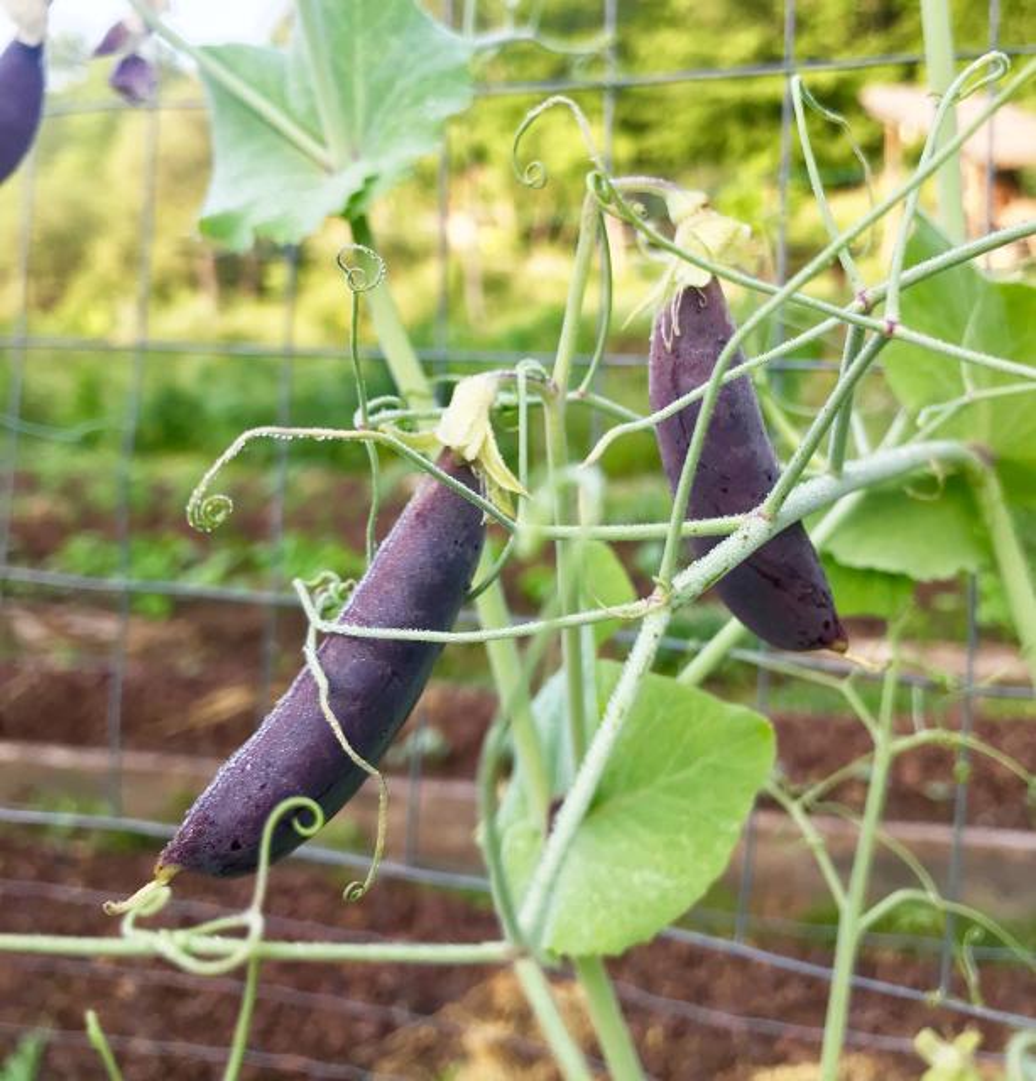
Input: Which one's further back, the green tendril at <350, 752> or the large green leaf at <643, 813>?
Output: The large green leaf.
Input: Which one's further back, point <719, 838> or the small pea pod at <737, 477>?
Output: Point <719, 838>.
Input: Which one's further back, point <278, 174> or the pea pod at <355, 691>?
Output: Point <278, 174>.
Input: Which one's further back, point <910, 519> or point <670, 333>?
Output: Point <910, 519>.
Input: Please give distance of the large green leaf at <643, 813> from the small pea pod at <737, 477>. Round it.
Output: 10 cm.
